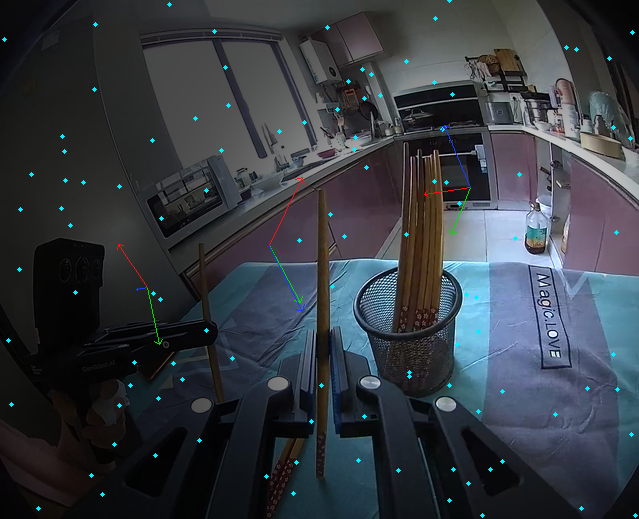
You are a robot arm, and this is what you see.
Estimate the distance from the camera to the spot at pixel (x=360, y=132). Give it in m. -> 2.23
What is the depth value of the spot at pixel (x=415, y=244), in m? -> 0.21
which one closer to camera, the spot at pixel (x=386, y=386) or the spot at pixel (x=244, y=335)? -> spot at pixel (x=386, y=386)
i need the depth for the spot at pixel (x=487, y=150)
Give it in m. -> 1.53
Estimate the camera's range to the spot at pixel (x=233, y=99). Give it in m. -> 1.39
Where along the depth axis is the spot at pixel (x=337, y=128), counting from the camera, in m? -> 2.08
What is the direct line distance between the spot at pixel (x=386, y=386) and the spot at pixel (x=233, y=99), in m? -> 2.01
